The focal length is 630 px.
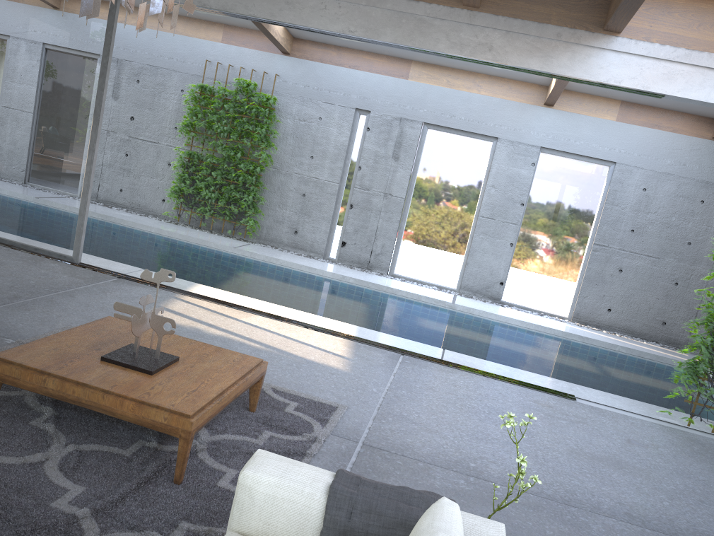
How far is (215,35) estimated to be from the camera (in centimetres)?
1033

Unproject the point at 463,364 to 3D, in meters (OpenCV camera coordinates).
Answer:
(1.02, 0.93, 6.03)

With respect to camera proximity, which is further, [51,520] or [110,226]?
[110,226]

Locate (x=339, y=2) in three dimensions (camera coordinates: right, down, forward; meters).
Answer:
(-0.15, -2.37, 5.60)

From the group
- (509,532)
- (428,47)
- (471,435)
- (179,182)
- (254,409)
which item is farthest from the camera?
(179,182)

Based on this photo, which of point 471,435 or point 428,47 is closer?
point 471,435

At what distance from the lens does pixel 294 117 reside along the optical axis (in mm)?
10133

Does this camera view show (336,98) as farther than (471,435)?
Yes

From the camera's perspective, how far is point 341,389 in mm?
4640

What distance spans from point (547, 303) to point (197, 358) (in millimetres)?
7315

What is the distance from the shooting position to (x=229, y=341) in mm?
5141

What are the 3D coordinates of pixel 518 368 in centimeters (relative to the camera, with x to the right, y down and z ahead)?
(169, 105, 655)

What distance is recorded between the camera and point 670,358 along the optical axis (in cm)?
853

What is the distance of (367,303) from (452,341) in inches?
55.9

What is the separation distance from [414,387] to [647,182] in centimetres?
609

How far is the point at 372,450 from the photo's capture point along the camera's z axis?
3739mm

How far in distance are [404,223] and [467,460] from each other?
6.42 metres

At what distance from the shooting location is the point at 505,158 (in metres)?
9.59

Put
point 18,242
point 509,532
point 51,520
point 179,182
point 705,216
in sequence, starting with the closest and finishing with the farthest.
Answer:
point 51,520, point 509,532, point 18,242, point 705,216, point 179,182

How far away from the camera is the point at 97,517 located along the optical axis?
8.37ft

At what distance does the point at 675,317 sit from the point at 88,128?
836cm

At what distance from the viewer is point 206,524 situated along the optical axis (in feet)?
8.75

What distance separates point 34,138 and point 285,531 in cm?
577
